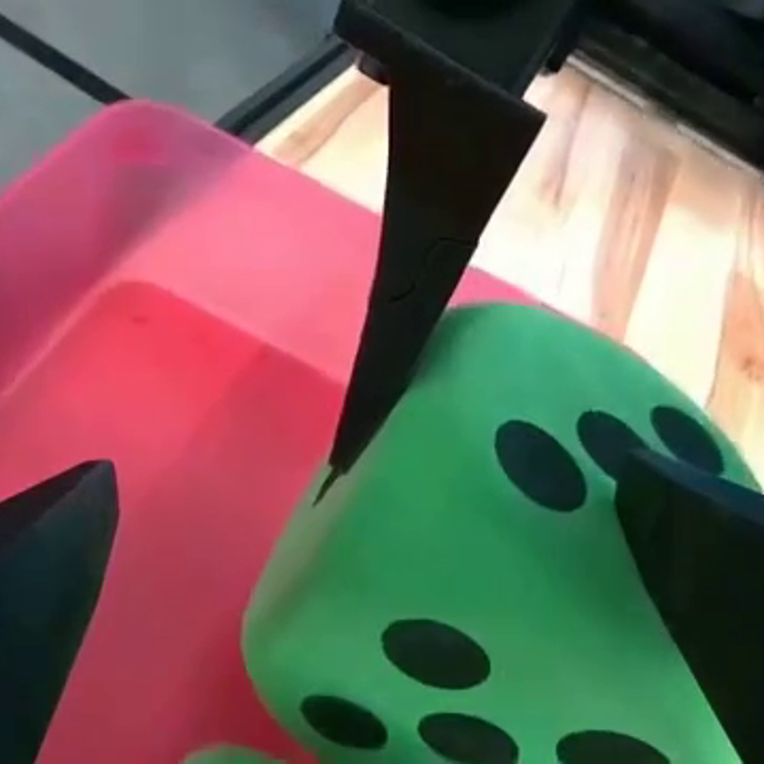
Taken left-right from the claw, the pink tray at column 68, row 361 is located 0.089 m to the left.
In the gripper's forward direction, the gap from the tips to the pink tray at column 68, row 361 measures 0.112 m.
